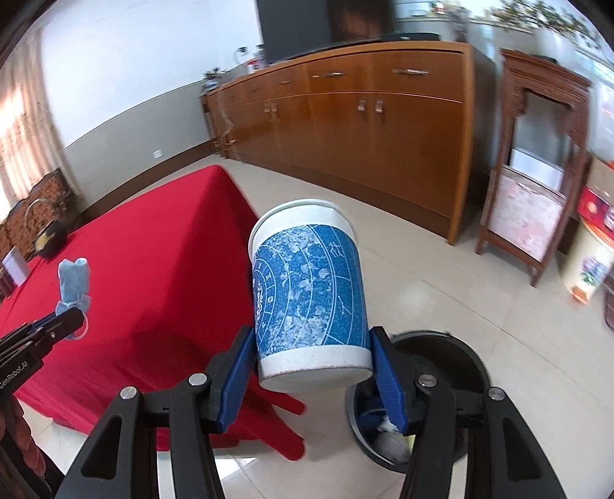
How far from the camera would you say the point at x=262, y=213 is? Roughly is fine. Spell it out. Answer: one thousand three hundred twelve millimetres
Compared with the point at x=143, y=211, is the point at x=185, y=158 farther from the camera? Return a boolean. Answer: true
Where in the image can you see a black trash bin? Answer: x=451, y=362
